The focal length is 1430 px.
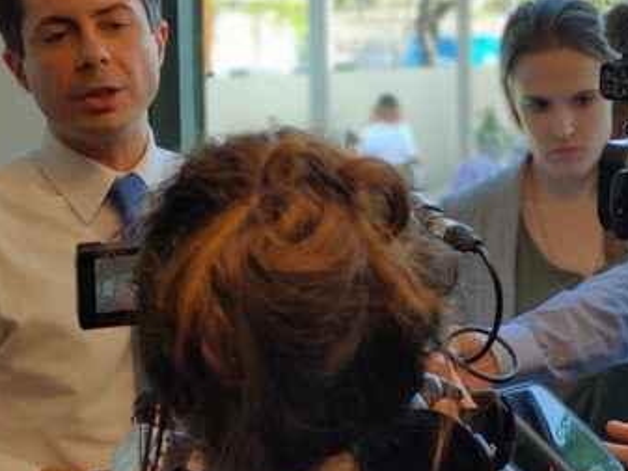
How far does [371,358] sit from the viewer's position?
109cm

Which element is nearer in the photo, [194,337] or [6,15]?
[194,337]

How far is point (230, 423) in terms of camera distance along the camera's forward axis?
3.53 ft

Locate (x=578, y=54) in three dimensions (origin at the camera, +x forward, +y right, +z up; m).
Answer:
(2.30, 0.43, 0.29)

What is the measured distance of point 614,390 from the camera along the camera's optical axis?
2254 millimetres

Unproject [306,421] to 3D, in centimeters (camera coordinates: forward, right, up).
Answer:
(107, -1, -14)

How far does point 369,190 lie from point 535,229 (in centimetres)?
128

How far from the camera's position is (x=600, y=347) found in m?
2.09

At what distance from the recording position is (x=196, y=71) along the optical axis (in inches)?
128

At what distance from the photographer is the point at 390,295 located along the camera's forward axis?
3.55 feet

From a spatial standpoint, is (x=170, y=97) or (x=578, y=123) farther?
(x=170, y=97)

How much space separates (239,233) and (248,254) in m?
0.02

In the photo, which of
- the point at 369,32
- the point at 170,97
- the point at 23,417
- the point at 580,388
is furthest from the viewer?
the point at 369,32

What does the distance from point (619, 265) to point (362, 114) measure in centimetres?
664

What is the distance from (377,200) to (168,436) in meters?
0.27

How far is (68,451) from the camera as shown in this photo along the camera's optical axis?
185cm

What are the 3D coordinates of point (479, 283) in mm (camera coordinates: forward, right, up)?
(2195, 255, -74)

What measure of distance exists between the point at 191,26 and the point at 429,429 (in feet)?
7.26

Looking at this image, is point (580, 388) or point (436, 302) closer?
point (436, 302)

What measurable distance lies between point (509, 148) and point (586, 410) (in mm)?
6862

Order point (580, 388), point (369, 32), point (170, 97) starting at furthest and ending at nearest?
point (369, 32) > point (170, 97) > point (580, 388)

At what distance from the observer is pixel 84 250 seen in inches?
53.9

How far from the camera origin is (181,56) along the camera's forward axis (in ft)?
10.4
